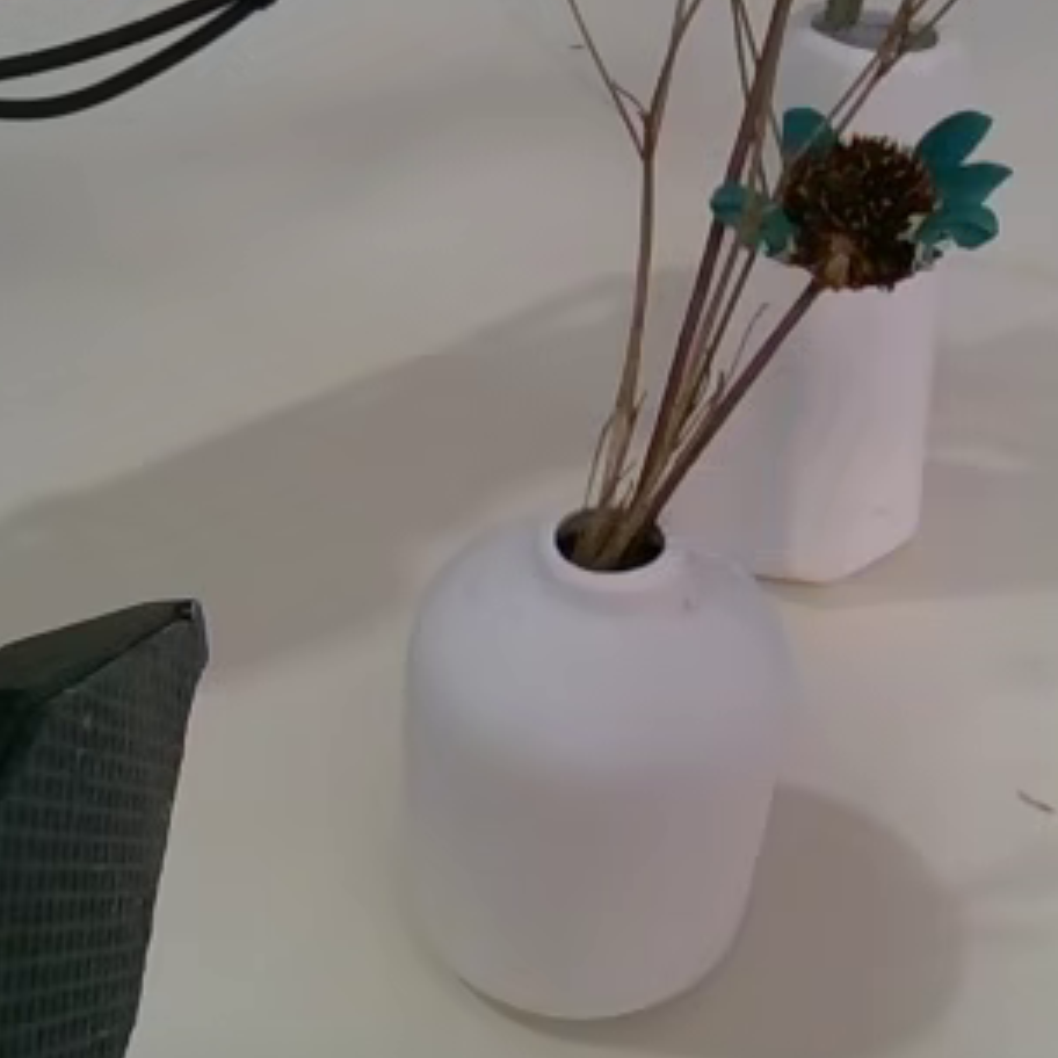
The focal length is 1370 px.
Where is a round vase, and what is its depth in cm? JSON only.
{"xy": [593, 715], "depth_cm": 22.6}
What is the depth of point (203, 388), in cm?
43.7
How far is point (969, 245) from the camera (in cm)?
21.2
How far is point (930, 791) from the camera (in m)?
0.326
